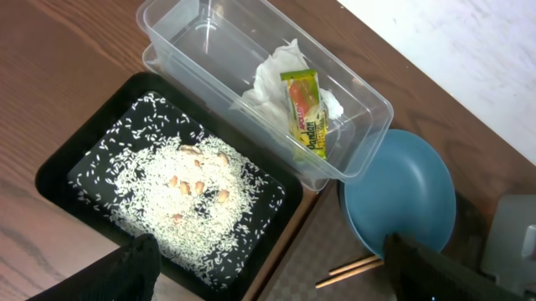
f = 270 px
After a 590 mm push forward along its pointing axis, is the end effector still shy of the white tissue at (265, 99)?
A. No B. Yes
A
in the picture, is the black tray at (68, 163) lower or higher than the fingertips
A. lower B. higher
B
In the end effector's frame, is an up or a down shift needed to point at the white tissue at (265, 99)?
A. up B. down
B
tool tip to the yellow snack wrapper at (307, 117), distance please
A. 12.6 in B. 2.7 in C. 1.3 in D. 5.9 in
A
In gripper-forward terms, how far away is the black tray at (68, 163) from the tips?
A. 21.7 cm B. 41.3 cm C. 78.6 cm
A
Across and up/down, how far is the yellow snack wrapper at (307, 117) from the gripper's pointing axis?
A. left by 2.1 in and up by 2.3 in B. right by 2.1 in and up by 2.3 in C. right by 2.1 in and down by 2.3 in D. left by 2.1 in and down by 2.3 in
C
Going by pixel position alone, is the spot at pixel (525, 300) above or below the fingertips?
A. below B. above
A
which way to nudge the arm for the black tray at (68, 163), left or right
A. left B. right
A
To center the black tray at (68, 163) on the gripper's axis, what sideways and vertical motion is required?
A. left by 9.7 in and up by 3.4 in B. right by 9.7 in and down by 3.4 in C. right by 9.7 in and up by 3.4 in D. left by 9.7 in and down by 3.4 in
D
